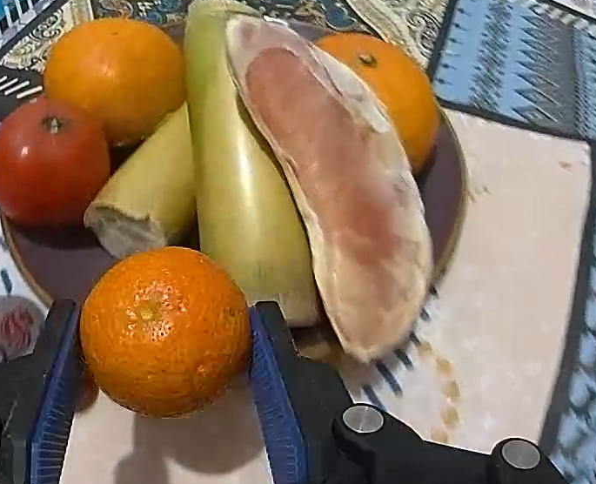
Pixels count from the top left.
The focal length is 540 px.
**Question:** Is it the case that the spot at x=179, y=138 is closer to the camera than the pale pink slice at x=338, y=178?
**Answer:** nope

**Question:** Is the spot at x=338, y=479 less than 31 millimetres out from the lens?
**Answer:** nope

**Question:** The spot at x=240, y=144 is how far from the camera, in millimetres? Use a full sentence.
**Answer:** The spot at x=240, y=144 appears at a camera distance of 162 millimetres.

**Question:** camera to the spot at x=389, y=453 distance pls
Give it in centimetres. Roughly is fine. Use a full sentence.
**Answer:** Relative to the camera, the spot at x=389, y=453 sits at a depth of 8 centimetres.

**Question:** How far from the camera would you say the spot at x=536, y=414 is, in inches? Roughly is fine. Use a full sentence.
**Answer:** Measured from the camera, the spot at x=536, y=414 is 7 inches away.

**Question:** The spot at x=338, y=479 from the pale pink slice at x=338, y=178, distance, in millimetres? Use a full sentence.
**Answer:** The vector from the spot at x=338, y=479 to the pale pink slice at x=338, y=178 has a length of 98 millimetres.

